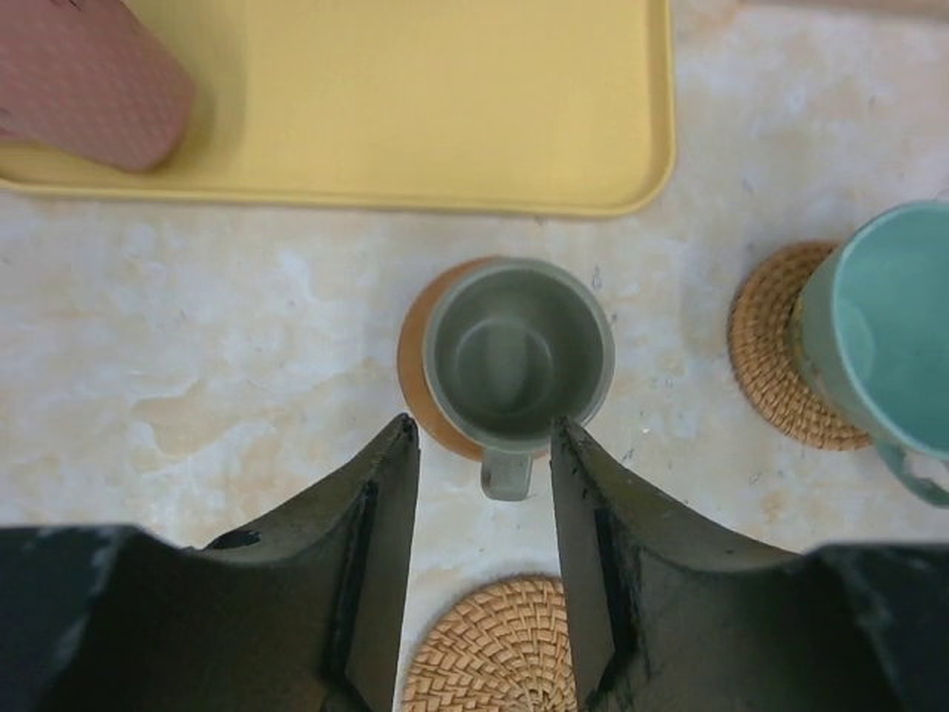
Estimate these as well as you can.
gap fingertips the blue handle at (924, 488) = 23cm
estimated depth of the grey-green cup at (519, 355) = 24cm
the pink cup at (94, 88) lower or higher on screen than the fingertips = higher
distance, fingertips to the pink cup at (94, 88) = 18cm
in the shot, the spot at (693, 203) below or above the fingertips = above
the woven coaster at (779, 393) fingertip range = 18cm
